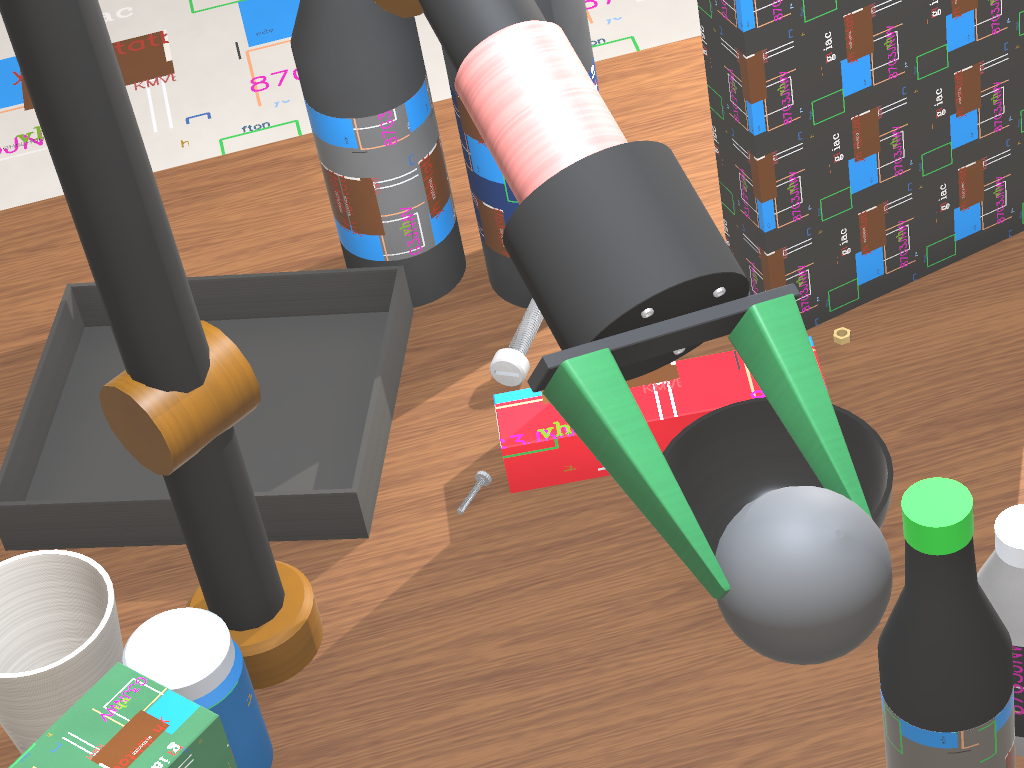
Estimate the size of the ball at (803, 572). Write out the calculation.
Physical size: about 6.5 cm
Opposite edges: (800, 486), (808, 664)
Apparent size = sqrt((808 - 800)^2 + (664 - 486)^2) = 178 px
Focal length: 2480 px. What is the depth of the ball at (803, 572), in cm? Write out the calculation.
Depth = focal length * physical size / apparent size = 2480 * 6.5 / 178 = 90.6 cm
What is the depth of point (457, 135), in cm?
170.7
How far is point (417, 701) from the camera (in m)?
1.33
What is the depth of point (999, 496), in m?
1.38
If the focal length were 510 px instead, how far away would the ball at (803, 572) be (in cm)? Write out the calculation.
Depth = focal length * physical size / apparent size = 510 * 6.5 / 178 = 18.6 cm
